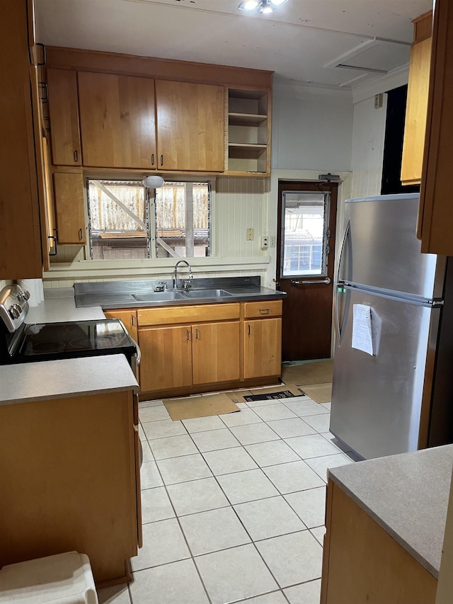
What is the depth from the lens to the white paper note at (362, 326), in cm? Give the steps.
Edges: (362, 304), (362, 351)
Real size across the line of sight ~ 29.1 cm
Apparent size = 351 - 304 = 47 px
Focal length ~ 430 px
Depth = focal length * real size / apparent size = 430 * 29.1 / 47 = 266.2 cm
